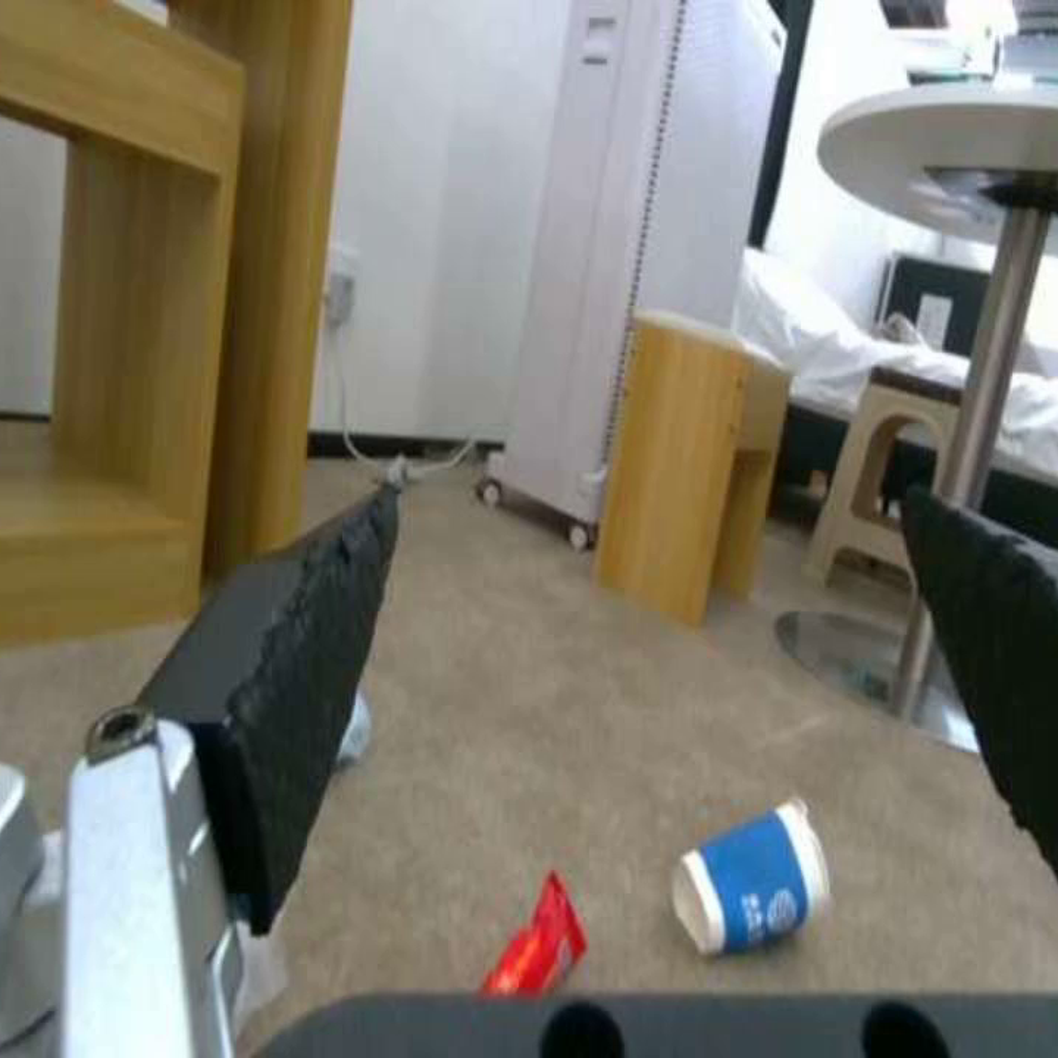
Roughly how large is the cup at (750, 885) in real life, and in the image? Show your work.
Real size ≈ 13.2 cm
Edge pixels: (680, 922), (821, 850)
Apparent size = √((821 − 680)² + (922 − 850)²) = 158 px
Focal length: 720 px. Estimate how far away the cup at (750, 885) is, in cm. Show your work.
Distance from the camera = focal length × real size ÷ apparent size = 720 × 13.2 ÷ 158 = 60.2 cm
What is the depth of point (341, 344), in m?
1.705
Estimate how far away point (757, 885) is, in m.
0.603
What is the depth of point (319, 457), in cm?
172.0
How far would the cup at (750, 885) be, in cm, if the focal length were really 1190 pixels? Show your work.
Distance from the camera = focal length × real size ÷ apparent size = 1190 × 13.2 ÷ 158 = 99.4 cm
